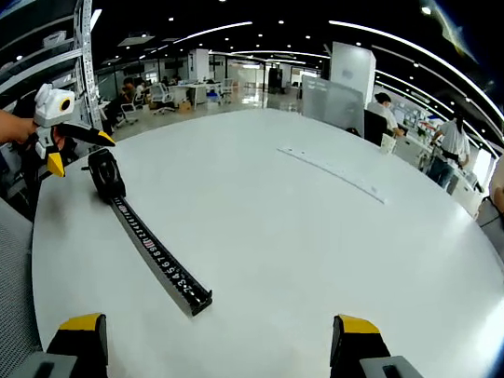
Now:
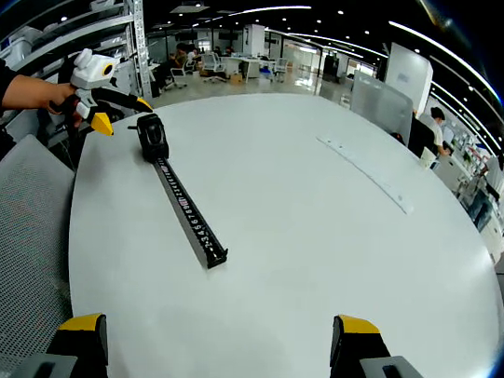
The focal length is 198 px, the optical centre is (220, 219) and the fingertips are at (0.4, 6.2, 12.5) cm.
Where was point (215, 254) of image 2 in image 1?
[198, 298]
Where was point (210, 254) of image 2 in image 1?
[192, 300]
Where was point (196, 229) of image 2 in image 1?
[169, 273]
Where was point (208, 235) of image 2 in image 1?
[184, 277]
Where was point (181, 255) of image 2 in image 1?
[157, 302]
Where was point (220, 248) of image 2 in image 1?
[202, 290]
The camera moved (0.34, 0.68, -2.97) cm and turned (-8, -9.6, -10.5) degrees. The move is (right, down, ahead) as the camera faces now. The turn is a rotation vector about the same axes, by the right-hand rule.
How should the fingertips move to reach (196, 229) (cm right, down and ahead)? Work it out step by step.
Same point in image 1: (169, 273)
Lens distortion: small
Corrected for the turn = (169, 273) rotated by (8, 9.6, 10.5) degrees = (198, 237)
Disparity in y = 237 − 229 = 8 px, too small to triangulate
Estimated depth ≈ 24.0 cm
Right of the camera = (x − centre x) × depth ÷ focal length = (196 − 220) × 24.0 ÷ 198 = -2.9 cm
Down from the camera = (y − centre y) × depth ÷ focal length = (229 − 219) × 24.0 ÷ 198 = 1.2 cm
From the fingertips = (right, down, depth) − fingertips = (-2.9, 1.2, 24.0) − (0.4, 6.2, 12.5) = (-3.3, -5.0, 11.5) cm
Between the fingers? no
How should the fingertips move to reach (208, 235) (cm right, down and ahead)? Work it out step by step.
Same point in image 1: (184, 277)
Lens distortion: small
Corrected for the turn = (184, 277) rotated by (8, 9.6, 10.5) degrees = (211, 243)
Disparity in y = 243 − 235 = 8 px, too small to triangulate
Estimated depth ≈ 23.4 cm
Right of the camera = (x − centre x) × depth ÷ focal length = (208 − 220) × 23.4 ÷ 198 = -1.4 cm
Down from the camera = (y − centre y) × depth ÷ focal length = (235 − 219) × 23.4 ÷ 198 = 1.9 cm
From the fingertips = (right, down, depth) − fingertips = (-1.4, 1.9, 23.4) − (0.4, 6.2, 12.5) = (-1.8, -4.3, 10.9) cm
Between the fingers? no
